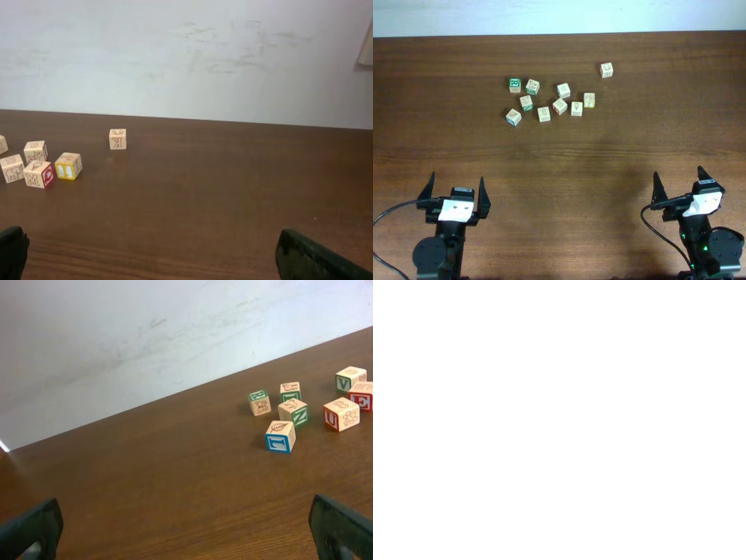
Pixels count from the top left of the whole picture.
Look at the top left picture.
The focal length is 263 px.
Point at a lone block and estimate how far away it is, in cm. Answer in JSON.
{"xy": [118, 138], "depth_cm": 48.5}
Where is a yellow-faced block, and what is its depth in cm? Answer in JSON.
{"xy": [68, 165], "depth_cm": 40.3}
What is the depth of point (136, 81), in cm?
60.0
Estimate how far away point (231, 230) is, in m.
0.325
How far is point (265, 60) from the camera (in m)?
0.544
